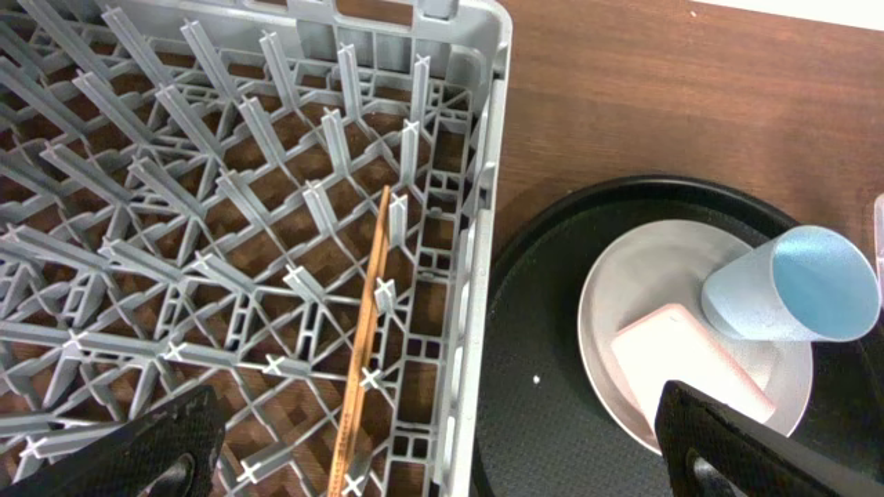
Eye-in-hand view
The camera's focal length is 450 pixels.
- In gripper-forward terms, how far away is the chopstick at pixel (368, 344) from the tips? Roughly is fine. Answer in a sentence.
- Counting only the direction the gripper points, the chopstick at pixel (368, 344) is ahead of the jaw tips by 7 inches.
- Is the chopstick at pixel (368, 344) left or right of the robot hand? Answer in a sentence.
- The chopstick at pixel (368, 344) is positioned to the gripper's left.
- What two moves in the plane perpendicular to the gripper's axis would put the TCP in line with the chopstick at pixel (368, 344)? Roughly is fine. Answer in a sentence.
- To center the chopstick at pixel (368, 344) on the tool axis, the gripper moves 2 inches left and 5 inches down.
